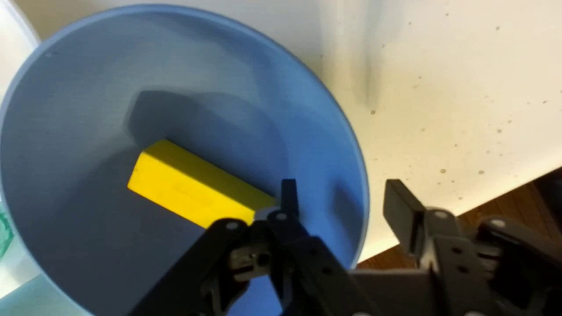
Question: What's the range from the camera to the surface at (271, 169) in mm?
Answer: Around 212 millimetres.

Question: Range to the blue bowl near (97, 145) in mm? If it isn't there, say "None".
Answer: Estimated at 190 millimetres.

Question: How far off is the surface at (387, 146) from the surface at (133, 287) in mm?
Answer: Around 180 millimetres.

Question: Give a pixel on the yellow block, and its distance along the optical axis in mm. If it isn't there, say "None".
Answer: (184, 184), 195 millimetres

